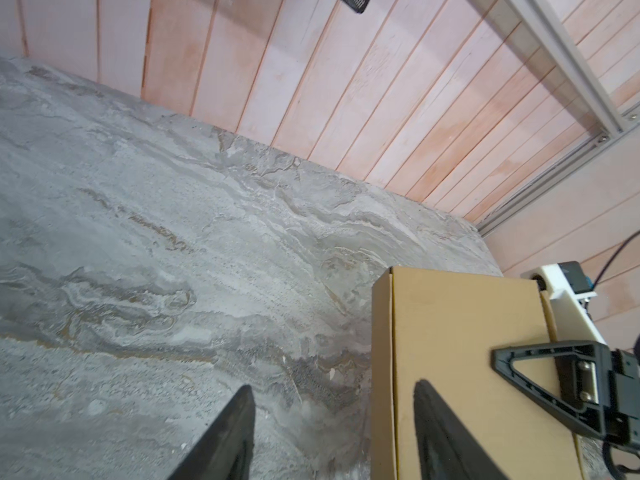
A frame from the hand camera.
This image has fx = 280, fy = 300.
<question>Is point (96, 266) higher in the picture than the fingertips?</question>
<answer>Yes.</answer>
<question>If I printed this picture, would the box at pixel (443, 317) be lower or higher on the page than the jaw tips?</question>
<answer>Higher.</answer>
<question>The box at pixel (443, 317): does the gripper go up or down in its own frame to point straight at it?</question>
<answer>Down.</answer>
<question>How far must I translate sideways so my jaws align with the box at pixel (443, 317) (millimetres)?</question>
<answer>Right: 90 mm.</answer>
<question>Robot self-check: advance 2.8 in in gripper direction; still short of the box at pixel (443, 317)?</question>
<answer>Yes.</answer>
